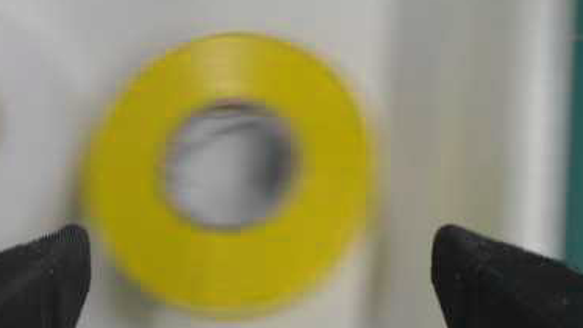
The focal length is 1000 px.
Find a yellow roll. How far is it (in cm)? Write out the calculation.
Pixel: (207, 270)
Edges: (130, 275), (332, 73)
Span in the image = √((332 - 130)² + (275 - 73)²) = 286 px
Physical span ≈ 7.4 cm
Distance = focal length × physical span / span in the image = 1000 × 7.4 / 286 = 25.9 cm
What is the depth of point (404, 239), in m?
0.267
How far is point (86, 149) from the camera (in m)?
0.274
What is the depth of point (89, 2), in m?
0.300
